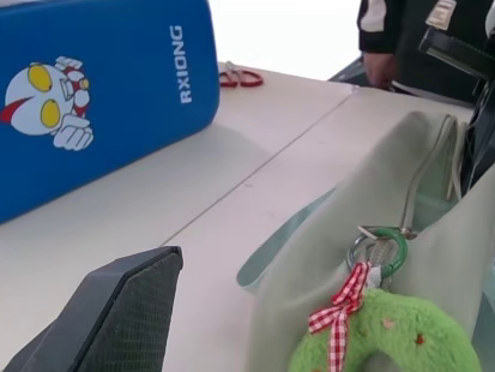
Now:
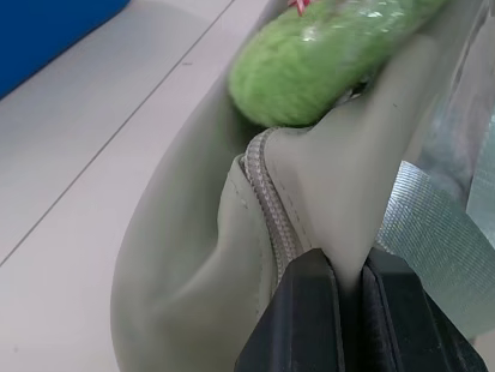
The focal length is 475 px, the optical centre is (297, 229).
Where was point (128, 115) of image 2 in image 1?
[194, 218]
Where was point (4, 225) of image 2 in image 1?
hidden
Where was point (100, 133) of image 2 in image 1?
[168, 228]
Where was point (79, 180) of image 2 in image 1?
hidden
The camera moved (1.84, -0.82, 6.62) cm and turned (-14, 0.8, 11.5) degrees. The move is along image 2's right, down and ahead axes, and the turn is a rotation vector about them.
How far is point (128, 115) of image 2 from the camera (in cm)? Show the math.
In image 1: (194, 218)
Lens distortion: small
With the camera's turn undone = (194, 218) rotated by (14, -0.8, -11.5) degrees = (172, 122)
Parallax in x = 172 - 128 = 44 px
Pixels from centre = 172 - 297 = -125 px
Depth = (focal length × move right - pixels from centre × move ahead) / parallax = (475 × 1.84 - (-125) × 6.62) / 44 = (874 - (-827.5)) / 44 = 1701.5 / 44 = 38.7 cm
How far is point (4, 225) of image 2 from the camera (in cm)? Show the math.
In image 1: hidden, so can't triangulate
Depth by eye ≈ 31.8 cm
